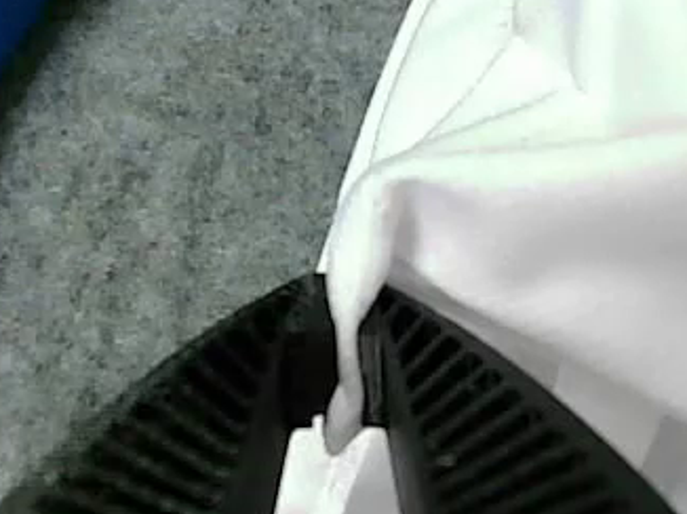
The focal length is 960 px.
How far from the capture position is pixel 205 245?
161 millimetres

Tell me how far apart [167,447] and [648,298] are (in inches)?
2.82

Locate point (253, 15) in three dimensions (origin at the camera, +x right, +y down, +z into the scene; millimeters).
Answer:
(-15, -41, 161)

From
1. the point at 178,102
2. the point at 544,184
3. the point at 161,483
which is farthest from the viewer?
the point at 178,102

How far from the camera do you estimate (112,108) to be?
16.2 cm

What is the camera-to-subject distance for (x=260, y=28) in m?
0.161

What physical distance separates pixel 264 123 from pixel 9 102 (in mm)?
43

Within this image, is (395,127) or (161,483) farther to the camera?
(395,127)

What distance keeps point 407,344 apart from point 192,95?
68 mm

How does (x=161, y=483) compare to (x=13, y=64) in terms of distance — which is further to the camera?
(x=13, y=64)

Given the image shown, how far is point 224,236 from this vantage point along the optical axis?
0.161 metres

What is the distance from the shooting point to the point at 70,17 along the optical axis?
0.163 m

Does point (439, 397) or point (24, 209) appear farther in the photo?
point (24, 209)

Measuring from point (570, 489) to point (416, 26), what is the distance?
8.9 centimetres

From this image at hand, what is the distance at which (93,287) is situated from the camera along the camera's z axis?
0.532ft

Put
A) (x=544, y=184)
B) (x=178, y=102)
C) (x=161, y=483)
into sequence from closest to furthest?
(x=161, y=483) < (x=544, y=184) < (x=178, y=102)

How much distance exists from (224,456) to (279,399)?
0.016m

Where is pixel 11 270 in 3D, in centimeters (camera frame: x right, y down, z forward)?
(-5.5, 0.2, 16.3)

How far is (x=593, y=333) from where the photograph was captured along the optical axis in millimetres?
136

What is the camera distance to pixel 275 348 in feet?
0.372

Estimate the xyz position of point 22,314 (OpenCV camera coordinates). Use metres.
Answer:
(-0.053, 0.009, 0.163)

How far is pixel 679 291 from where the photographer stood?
13.4cm

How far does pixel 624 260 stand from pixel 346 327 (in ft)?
0.132
